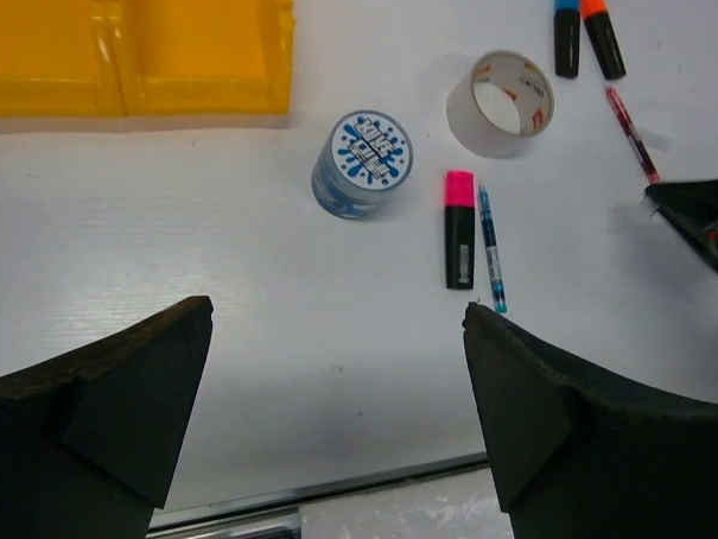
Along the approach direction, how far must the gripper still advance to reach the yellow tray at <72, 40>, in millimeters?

Approx. 273 millimeters.

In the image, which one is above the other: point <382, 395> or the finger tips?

The finger tips.

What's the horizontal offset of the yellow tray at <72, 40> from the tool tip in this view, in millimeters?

Left 214 millimeters.

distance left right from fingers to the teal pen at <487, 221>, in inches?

Right 4.9 inches.

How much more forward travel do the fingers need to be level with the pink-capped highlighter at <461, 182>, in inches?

Approx. 9.1 inches.

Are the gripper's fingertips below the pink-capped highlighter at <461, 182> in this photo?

Yes.

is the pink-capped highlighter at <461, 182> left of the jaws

No.

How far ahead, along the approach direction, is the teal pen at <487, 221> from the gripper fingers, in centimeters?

Approx. 21.3 centimeters.

